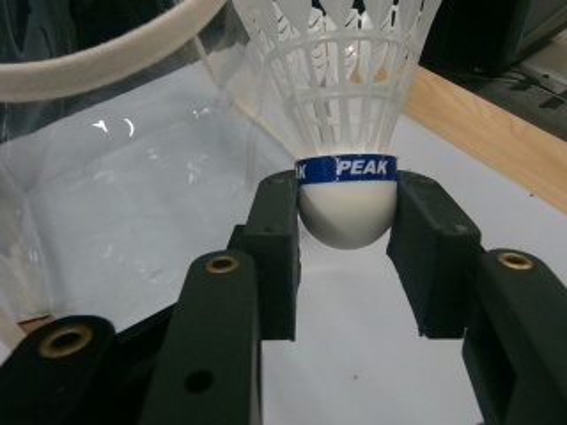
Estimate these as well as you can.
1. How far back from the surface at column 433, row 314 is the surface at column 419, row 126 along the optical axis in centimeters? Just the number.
28.7
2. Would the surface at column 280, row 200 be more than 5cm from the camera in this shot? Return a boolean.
true
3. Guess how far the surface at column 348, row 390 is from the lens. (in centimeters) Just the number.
23.2
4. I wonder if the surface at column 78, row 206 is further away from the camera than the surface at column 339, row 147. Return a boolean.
true
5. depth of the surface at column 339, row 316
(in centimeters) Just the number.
26.3
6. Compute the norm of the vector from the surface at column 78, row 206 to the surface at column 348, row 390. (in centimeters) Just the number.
29.3
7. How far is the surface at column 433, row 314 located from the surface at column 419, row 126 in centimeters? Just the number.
32.2
